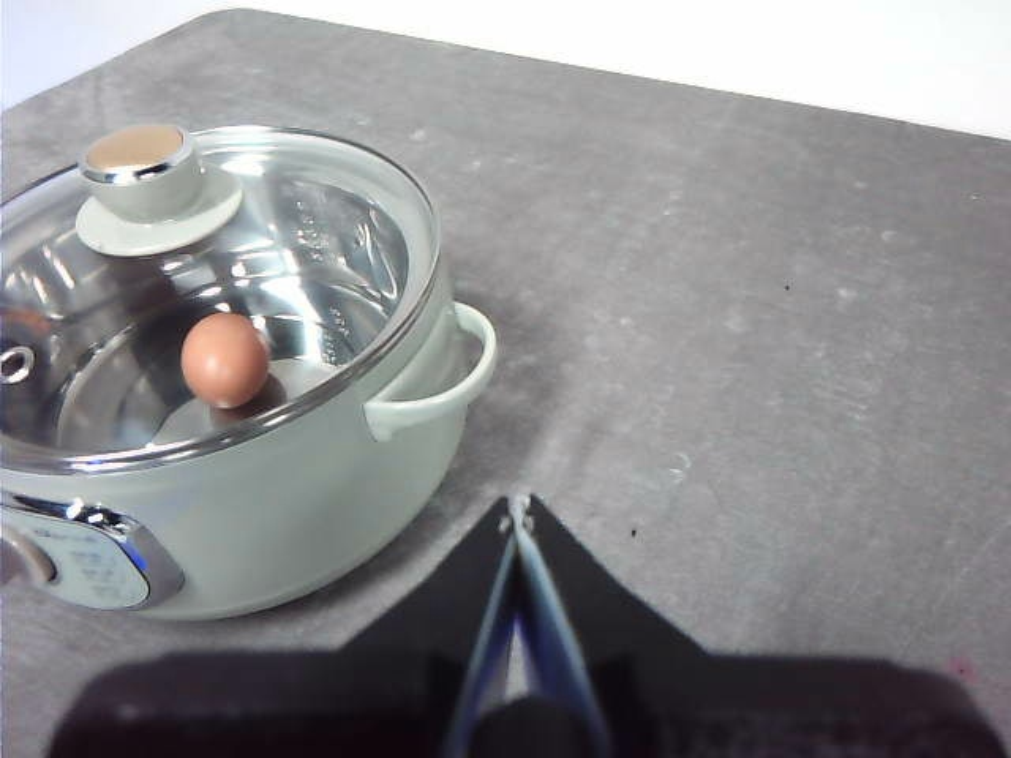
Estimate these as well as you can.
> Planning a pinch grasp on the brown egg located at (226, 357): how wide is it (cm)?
4 cm
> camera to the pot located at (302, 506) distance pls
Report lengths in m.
0.30 m
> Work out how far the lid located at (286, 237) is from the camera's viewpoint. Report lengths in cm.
41 cm
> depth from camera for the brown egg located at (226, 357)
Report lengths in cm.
36 cm
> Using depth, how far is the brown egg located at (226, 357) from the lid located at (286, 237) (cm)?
9 cm
